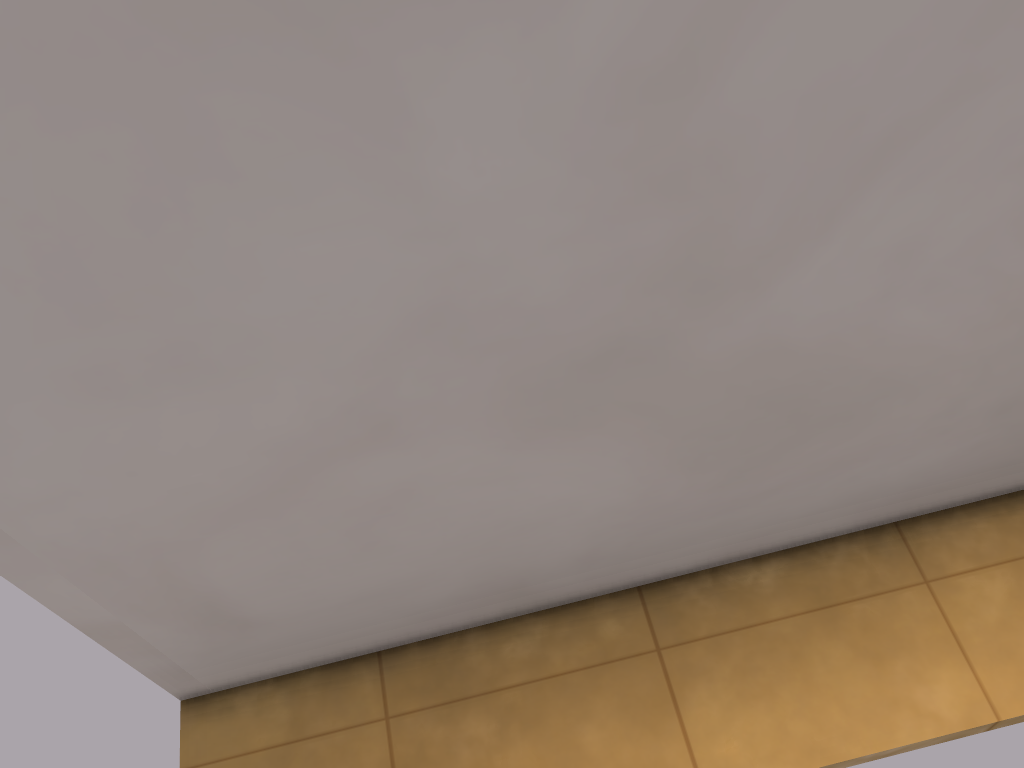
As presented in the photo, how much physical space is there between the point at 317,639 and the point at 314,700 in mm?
113

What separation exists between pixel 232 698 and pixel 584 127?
3.410ft

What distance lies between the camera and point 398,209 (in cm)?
66.7

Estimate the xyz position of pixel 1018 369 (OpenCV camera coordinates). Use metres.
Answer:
(0.600, -0.017, 1.056)

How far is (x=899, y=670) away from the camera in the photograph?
122.2cm

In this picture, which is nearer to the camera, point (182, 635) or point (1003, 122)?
point (1003, 122)

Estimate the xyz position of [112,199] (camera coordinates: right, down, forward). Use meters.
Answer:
(-0.273, -0.126, 0.608)

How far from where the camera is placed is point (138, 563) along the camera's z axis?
0.988 m

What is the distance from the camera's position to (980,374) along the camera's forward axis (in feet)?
3.434

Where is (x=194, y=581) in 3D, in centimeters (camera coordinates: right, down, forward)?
(-37.3, 23.2, 104.6)

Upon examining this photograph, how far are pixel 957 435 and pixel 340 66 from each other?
94.9cm

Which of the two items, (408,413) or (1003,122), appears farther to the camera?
(408,413)

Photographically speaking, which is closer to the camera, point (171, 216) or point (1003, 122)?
point (171, 216)

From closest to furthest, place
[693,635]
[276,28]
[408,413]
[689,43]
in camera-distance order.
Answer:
1. [276,28]
2. [689,43]
3. [408,413]
4. [693,635]

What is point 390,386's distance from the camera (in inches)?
32.80

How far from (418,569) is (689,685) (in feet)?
1.387

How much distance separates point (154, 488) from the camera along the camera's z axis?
34.76 inches

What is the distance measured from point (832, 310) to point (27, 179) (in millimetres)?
705

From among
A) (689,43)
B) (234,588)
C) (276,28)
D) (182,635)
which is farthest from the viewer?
(182,635)

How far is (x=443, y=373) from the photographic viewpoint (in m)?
0.834

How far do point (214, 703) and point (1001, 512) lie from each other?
47.37 inches

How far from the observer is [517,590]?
4.127ft

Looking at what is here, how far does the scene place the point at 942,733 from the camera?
1.169m
